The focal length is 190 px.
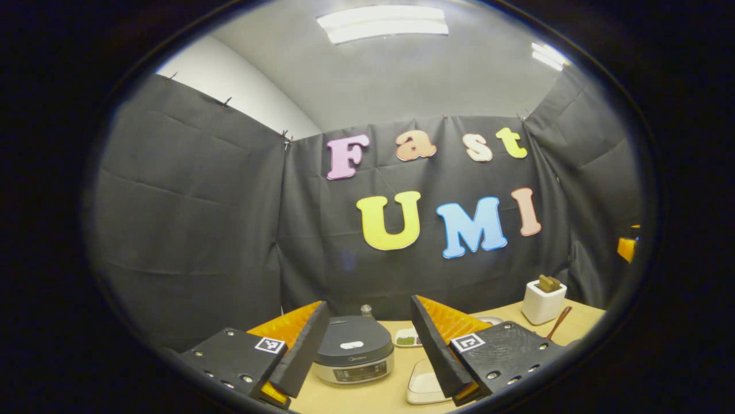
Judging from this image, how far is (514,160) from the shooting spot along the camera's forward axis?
2.908 ft

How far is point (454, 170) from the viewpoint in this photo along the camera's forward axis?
3.205ft

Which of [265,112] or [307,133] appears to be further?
[307,133]

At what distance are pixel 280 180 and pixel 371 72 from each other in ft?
6.283

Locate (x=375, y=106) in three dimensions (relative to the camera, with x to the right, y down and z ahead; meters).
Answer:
(0.136, -1.787, 2.424)

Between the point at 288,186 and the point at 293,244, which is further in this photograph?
the point at 288,186

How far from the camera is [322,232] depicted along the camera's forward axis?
102.6 cm

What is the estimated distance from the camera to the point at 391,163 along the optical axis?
3.555 ft

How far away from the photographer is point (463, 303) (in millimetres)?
759

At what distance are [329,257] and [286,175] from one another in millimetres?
724

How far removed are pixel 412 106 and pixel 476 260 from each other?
2588 mm

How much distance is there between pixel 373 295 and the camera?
0.880 metres

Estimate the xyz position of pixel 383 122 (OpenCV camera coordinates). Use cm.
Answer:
(12.5, -72.3, 121.7)

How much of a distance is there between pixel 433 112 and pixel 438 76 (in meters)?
0.827

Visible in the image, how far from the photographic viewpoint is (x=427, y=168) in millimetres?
1019

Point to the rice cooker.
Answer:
[353, 356]

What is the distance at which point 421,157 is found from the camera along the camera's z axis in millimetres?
1049
